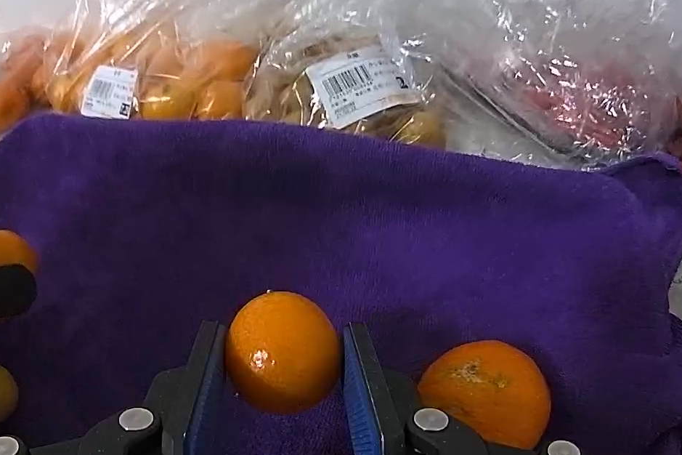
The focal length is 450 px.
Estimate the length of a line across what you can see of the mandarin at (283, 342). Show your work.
Real size ≈ 3.2 cm
Edge pixels: (283, 291), (283, 414)
Apparent size = 414 − 291 = 123 px
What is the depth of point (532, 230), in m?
0.16
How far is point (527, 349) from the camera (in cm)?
13.7
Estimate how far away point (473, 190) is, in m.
0.17
